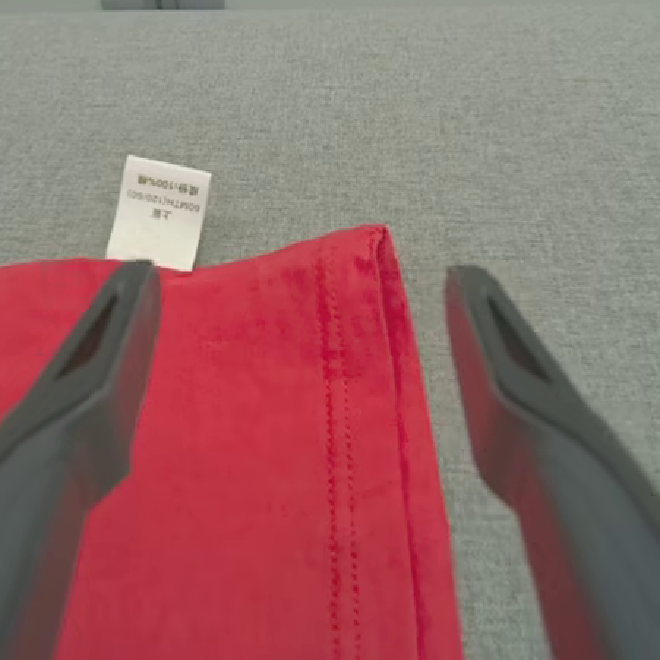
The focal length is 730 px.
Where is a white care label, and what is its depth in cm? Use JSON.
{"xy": [160, 214], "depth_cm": 21.6}
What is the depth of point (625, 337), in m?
0.197
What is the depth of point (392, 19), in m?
0.335
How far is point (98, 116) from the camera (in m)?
0.278
